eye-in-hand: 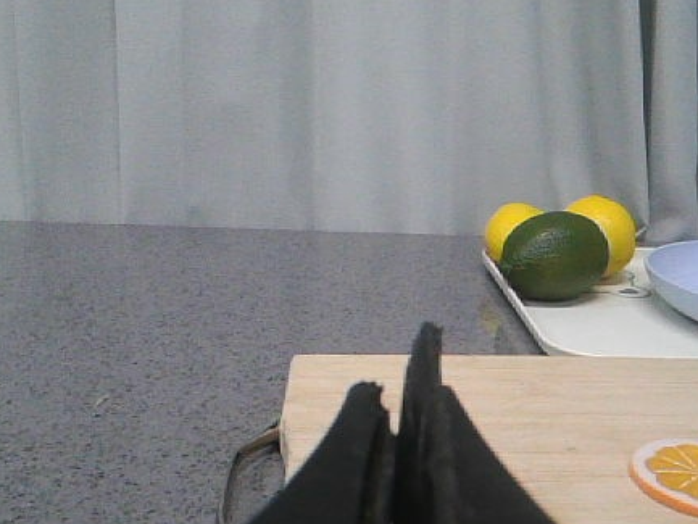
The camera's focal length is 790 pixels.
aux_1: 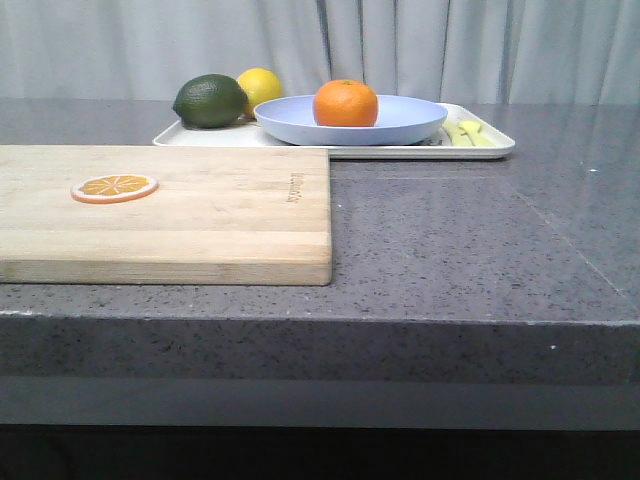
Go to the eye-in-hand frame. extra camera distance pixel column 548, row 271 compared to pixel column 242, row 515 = 24 centimetres.
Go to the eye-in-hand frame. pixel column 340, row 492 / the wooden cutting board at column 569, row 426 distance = 29 centimetres.
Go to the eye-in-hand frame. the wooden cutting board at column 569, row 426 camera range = 35 centimetres.
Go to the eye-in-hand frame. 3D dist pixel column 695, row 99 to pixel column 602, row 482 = 58 centimetres.
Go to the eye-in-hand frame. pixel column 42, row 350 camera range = 48 centimetres.
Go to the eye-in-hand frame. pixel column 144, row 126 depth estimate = 76 centimetres.
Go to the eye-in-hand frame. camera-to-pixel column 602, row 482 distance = 31 centimetres.
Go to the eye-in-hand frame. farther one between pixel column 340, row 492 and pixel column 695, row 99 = Pixel column 695, row 99.
